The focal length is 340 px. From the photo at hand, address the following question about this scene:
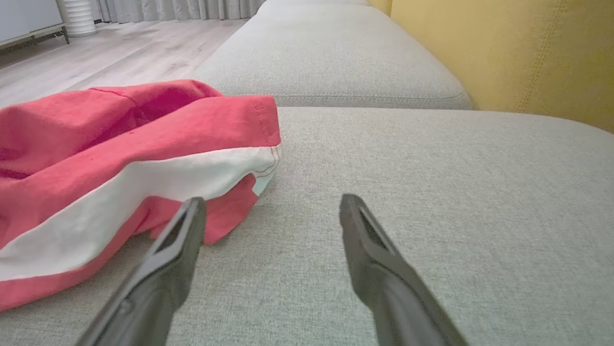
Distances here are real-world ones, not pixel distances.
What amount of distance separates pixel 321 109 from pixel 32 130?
309mm

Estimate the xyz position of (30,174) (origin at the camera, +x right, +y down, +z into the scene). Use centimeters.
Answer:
(-16.6, 0.1, 18.2)

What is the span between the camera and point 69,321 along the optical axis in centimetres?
16.3

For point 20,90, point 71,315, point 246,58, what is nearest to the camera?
point 71,315

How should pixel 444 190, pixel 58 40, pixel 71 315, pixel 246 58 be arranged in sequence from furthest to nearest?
pixel 58 40, pixel 246 58, pixel 444 190, pixel 71 315

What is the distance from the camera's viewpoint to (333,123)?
382 millimetres

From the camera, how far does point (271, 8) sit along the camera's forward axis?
142.2cm

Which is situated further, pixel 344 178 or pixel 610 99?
pixel 610 99

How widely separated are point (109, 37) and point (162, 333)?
11.055 ft

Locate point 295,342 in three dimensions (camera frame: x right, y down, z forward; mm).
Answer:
(-6, 85, 166)

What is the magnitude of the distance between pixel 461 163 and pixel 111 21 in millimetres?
4197

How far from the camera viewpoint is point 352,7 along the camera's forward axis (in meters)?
1.308

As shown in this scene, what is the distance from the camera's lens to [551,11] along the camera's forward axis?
19.78 inches

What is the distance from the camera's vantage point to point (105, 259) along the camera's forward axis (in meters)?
0.182

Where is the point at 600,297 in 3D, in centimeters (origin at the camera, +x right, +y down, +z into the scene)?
(16.5, 7.1, 20.0)

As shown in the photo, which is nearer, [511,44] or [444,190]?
[444,190]

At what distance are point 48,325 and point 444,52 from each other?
878 millimetres

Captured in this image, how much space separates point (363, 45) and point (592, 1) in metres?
0.390

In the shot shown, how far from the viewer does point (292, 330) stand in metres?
0.170

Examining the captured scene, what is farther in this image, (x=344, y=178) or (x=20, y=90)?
(x=20, y=90)

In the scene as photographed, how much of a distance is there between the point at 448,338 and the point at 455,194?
8.84 inches

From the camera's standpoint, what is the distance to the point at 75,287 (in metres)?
0.179

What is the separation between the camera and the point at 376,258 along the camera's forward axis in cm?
8.2
